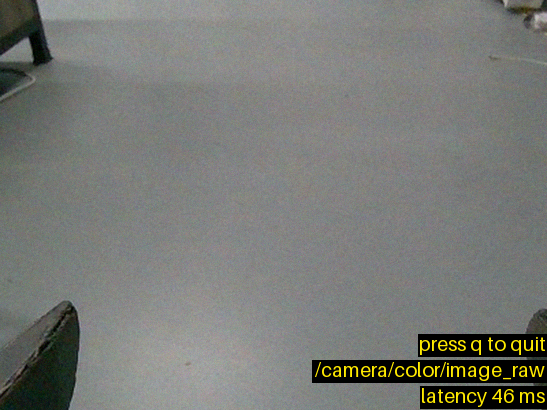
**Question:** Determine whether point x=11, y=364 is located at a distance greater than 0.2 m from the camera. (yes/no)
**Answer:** No

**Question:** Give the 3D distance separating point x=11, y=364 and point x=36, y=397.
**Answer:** It's about 0.007 m.

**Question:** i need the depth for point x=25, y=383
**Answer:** 0.077 m.

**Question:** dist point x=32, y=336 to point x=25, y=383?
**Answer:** Roughly 0.009 m in a straight line.

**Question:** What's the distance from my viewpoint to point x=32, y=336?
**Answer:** 0.084 m.

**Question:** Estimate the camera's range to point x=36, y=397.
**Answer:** Its depth is about 0.081 m.

